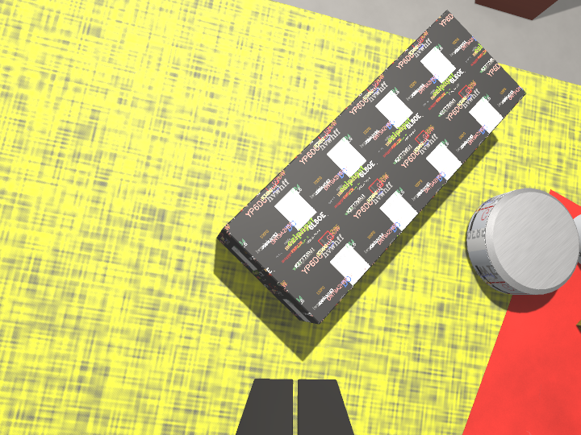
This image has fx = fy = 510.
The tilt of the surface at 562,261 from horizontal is 0°.
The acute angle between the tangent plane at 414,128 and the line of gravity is 90°.
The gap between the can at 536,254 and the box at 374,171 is 5 cm.
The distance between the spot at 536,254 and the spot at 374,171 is 15 cm.
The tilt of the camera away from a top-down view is 15°.
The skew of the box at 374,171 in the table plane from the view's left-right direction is 46°.
